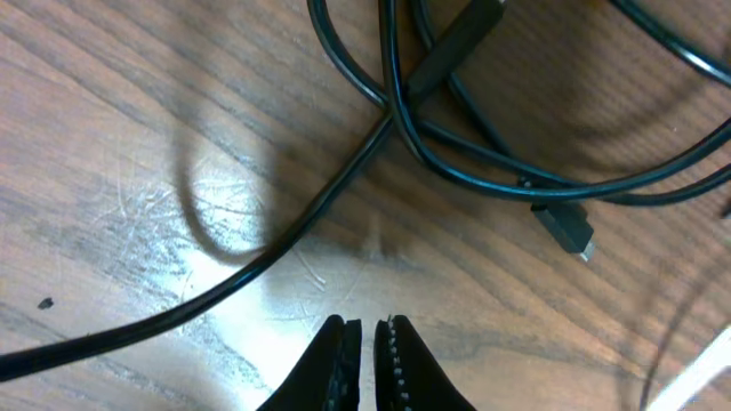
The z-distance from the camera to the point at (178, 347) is 0.12 meters.
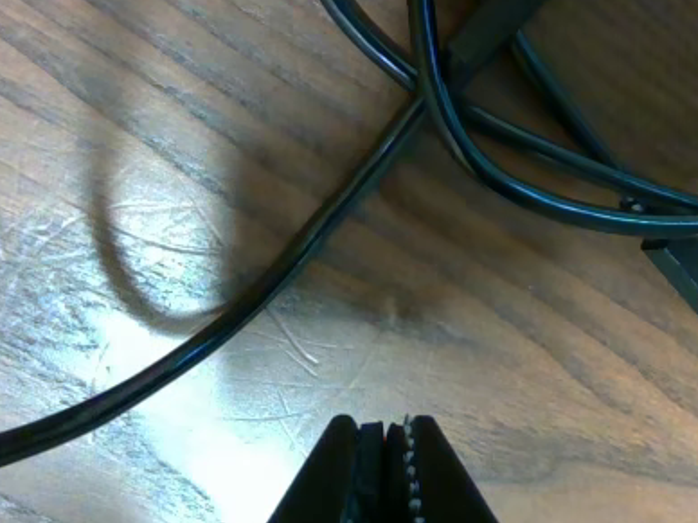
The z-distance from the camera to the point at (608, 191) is 0.11 meters.
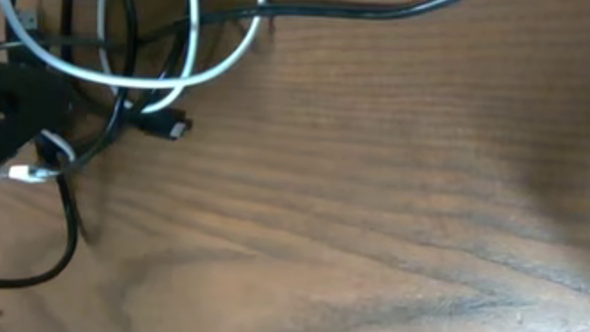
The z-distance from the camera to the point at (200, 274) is 0.27 meters.
